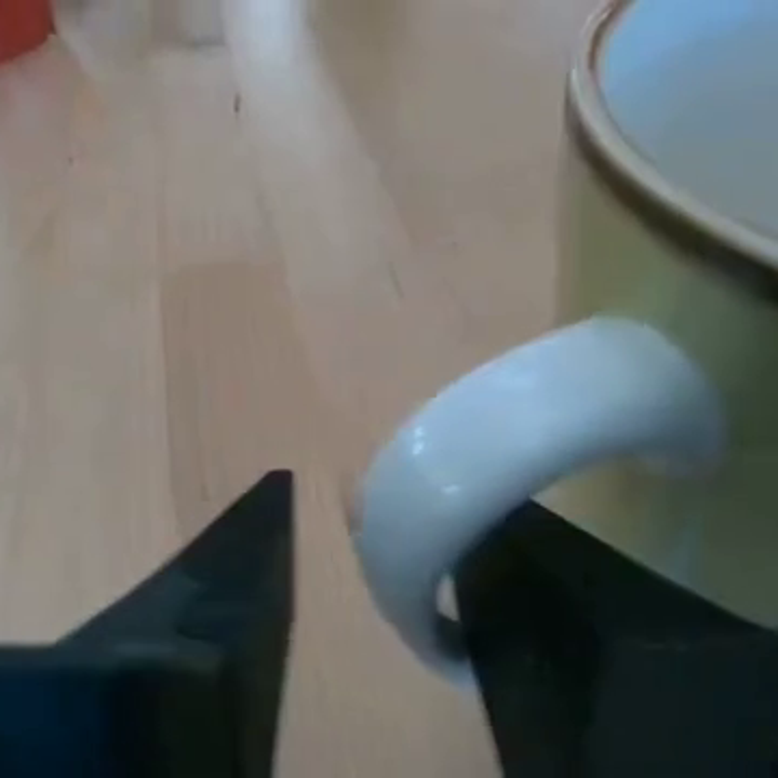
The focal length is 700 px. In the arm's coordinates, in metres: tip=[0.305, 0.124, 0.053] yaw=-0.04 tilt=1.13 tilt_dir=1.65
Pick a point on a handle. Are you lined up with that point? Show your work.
Handle: at (472, 463)
Where the gripper would land, going straight down: (417, 679)
Gap right in the picture ≈ 0.016 m
Gap up in the picture ≈ -0.015 m, after correcting for the viewing angle (in raw pixels, the point is above the landing spot)
Picture right, in the arm's axes = (cos(yaw), sin(yaw)) = (cos(-0.04), sin(-0.04)) = (0.999, -0.040)
Picture up, in the arm's axes = (-sin(yaw), cos(yaw)) = (0.040, 0.999)
Move = gap right × picture right + gap up × picture up = 0.016 × (0.999, -0.040) + (-0.015) × (0.040, 0.999) = (0.015, -0.016) m
Target = tip + move = (0.305, 0.124) + (0.015, -0.016) = (0.320, 0.108) m
Length of the move = √(0.015² + (-0.016)²) = 0.022 m
Lined up (within 0.02 m)? 0.022 ≥ 0.02, so no
